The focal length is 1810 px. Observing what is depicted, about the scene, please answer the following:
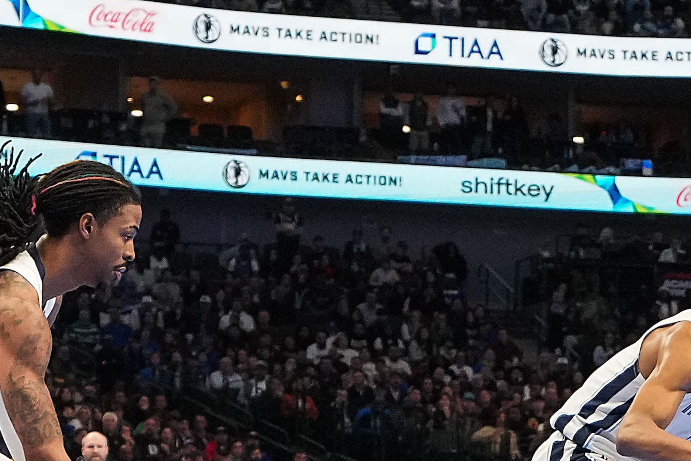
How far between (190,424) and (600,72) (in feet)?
43.8

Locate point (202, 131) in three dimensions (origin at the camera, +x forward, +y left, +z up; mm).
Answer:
(32139, 2528, 1741)

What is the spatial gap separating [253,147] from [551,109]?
8.70 meters

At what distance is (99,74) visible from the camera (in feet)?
114

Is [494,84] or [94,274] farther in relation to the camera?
[494,84]

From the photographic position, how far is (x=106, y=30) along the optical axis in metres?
30.9

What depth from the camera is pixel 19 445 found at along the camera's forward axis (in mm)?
5527

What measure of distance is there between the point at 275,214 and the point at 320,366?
25.7 feet

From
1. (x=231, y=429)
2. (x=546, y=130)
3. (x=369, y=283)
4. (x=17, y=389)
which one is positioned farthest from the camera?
(x=546, y=130)

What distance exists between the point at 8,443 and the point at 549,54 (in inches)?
1113

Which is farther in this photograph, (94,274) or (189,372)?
(189,372)

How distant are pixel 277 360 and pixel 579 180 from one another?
8.67 metres

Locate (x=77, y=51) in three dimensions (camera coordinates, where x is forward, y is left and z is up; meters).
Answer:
(34.33, 5.05, 3.36)

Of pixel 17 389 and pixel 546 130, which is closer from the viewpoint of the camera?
pixel 17 389

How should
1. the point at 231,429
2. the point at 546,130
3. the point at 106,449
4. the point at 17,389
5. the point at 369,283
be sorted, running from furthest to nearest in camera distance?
the point at 546,130 → the point at 369,283 → the point at 231,429 → the point at 106,449 → the point at 17,389

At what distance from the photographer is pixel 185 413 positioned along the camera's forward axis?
82.5ft

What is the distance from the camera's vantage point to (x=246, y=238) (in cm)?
3216

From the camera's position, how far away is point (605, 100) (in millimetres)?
38949

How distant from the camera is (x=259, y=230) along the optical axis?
34.2 meters

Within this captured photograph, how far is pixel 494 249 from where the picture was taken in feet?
117

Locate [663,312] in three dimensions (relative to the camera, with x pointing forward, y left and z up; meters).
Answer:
(31.41, -5.51, -1.42)

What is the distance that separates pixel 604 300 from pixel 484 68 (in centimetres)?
512

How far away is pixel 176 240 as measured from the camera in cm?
3059
